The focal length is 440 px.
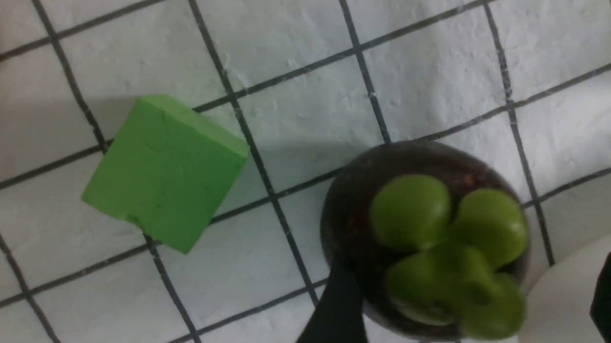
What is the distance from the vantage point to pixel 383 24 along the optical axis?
0.522ft

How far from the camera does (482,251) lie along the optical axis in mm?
103

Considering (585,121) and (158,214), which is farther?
(585,121)

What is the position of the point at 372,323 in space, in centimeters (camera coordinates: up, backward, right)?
(-6.2, -17.7, 2.7)

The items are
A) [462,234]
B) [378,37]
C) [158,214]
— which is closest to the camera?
[462,234]

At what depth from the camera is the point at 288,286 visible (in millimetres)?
173

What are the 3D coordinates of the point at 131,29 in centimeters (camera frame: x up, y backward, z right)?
(5.0, -15.5, -6.0)

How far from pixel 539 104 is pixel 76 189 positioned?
0.578 feet

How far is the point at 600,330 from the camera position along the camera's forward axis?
0.116 metres

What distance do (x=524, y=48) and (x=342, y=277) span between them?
12.1 centimetres

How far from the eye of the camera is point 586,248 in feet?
0.577

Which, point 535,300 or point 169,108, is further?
point 535,300

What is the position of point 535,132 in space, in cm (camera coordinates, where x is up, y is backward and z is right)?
(1.5, -17.0, 8.9)

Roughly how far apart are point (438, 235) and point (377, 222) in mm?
15

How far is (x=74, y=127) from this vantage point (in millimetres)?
158

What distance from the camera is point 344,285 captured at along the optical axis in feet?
0.311

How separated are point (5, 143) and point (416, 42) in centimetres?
15.1

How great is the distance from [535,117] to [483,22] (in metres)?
0.042

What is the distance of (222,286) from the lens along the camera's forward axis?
17.1 centimetres

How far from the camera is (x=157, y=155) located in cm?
12.8

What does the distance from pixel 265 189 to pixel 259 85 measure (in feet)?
0.127

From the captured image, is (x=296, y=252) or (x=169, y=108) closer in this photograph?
(x=169, y=108)

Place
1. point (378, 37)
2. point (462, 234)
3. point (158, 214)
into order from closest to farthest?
1. point (462, 234)
2. point (158, 214)
3. point (378, 37)
